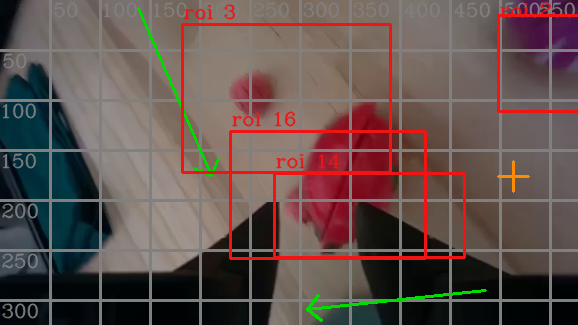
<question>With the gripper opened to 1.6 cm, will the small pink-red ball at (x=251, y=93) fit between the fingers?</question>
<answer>No.</answer>
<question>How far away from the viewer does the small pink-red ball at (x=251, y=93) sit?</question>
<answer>18.5 cm.</answer>
